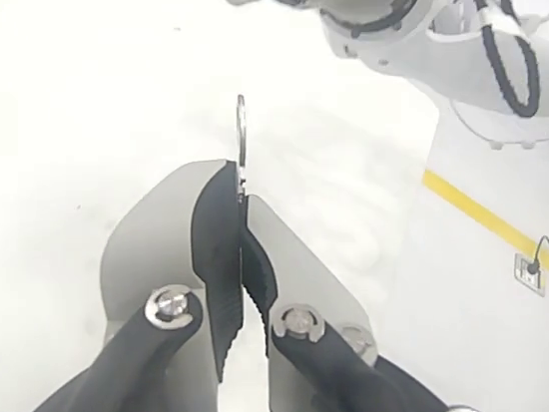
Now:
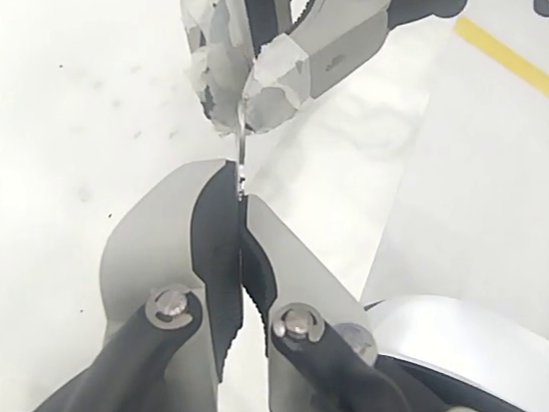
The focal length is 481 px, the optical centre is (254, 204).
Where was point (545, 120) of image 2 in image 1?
[507, 264]
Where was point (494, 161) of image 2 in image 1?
[463, 302]
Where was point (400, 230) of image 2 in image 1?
hidden
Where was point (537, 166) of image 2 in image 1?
[504, 308]
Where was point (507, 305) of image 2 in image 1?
out of view
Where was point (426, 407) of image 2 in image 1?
on the gripper
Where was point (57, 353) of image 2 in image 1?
out of view
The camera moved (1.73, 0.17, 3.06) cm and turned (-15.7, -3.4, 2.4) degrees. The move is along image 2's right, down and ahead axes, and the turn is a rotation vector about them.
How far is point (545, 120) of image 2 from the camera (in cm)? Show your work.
Match in image 1: (507, 264)
Lens distortion: too large to triangulate
Depth ~ 150.2 cm
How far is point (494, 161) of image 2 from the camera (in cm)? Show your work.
Match in image 1: (463, 302)
Lens distortion: small
With the camera's turn undone = (463, 302) rotated by (15.7, 3.4, -2.4) degrees = (496, 160)
Parallax in x = 496 - 494 = 2 px, too small to triangulate
Depth ~ 136.0 cm
